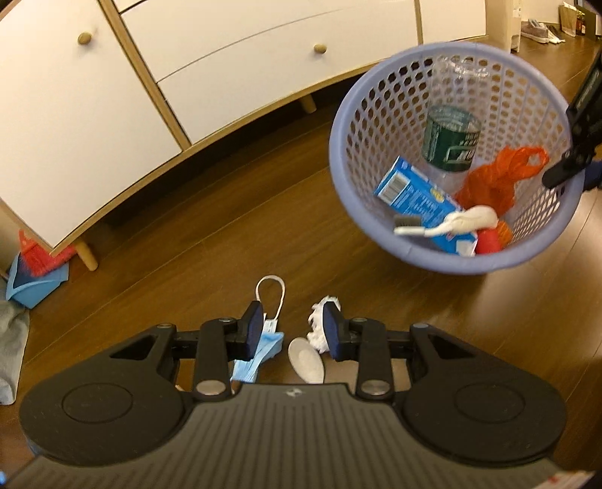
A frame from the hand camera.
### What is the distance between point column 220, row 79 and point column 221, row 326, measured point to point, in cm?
45.9 cm

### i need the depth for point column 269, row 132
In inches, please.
25.8 in

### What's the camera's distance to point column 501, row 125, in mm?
242 mm

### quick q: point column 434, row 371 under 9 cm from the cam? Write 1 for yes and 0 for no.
1

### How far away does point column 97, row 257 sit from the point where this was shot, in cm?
57.5 cm

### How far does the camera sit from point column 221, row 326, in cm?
9.3 cm

